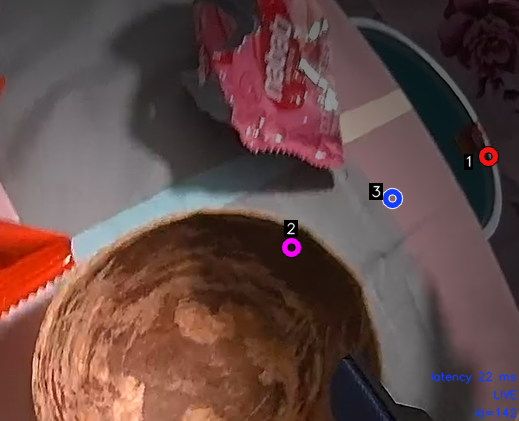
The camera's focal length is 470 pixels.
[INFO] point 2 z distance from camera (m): 0.149
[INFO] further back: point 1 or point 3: point 1
